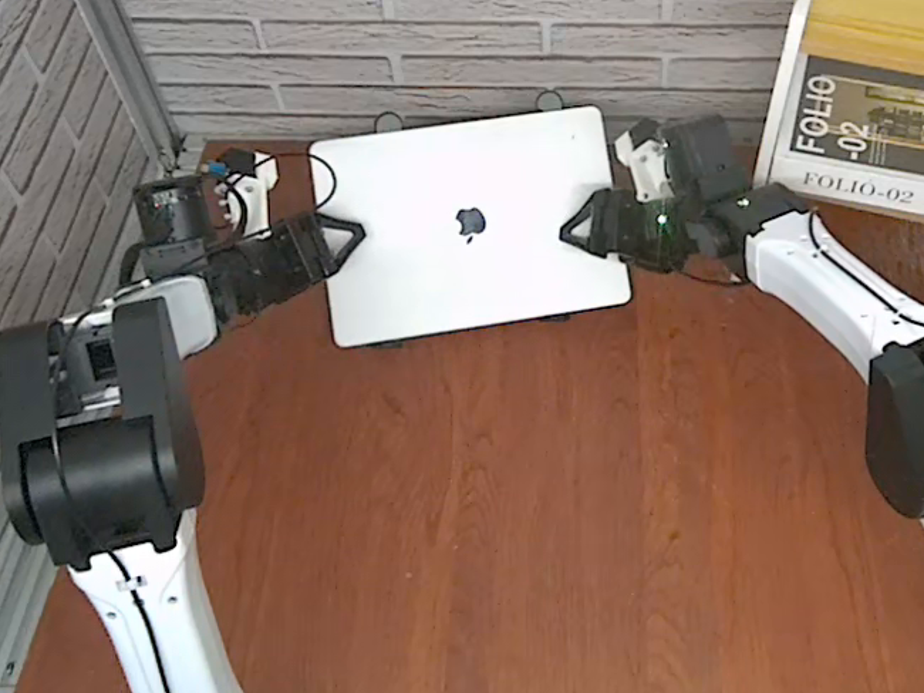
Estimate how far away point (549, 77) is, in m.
1.19
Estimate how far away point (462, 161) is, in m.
1.07
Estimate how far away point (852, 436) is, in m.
0.99
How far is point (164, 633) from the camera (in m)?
0.60
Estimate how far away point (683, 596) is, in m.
0.90
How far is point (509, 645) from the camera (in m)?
0.87
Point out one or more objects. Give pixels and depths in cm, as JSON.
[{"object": "Folio-02 book", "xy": [856, 134], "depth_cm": 96.6}]
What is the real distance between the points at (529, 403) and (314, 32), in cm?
48.1
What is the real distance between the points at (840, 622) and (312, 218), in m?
0.59
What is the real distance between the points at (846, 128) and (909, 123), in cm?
6.3
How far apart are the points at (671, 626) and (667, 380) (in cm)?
24.4
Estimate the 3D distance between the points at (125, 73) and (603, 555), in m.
0.74
